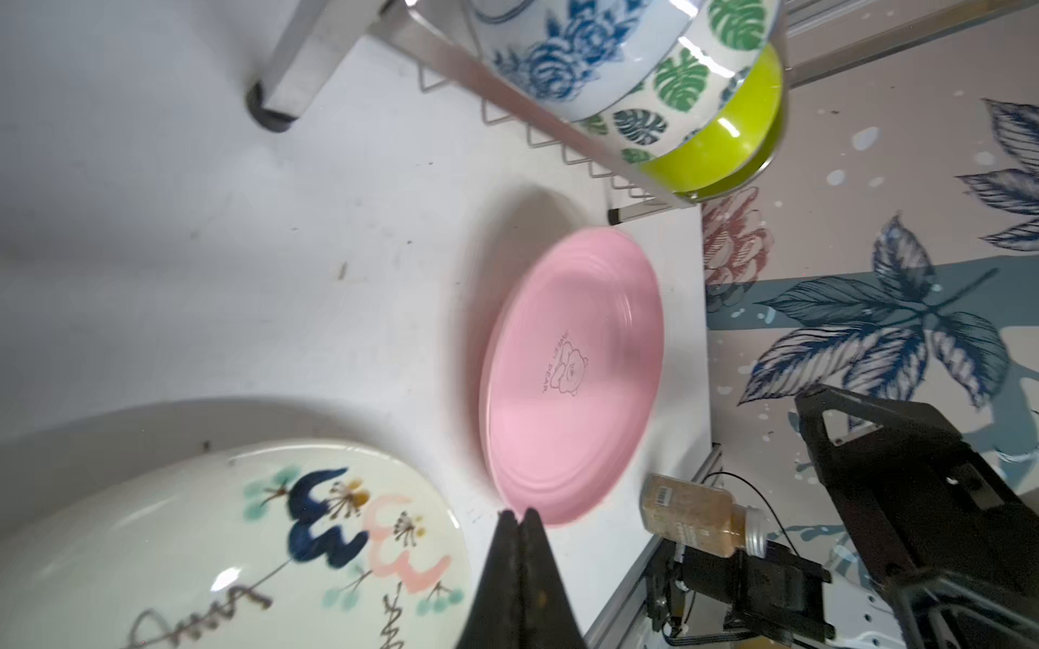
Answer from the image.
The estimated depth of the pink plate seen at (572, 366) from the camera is 30 cm.
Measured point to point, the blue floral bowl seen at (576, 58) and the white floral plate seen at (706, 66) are 7 cm apart.
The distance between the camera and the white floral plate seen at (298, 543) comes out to 14 cm.
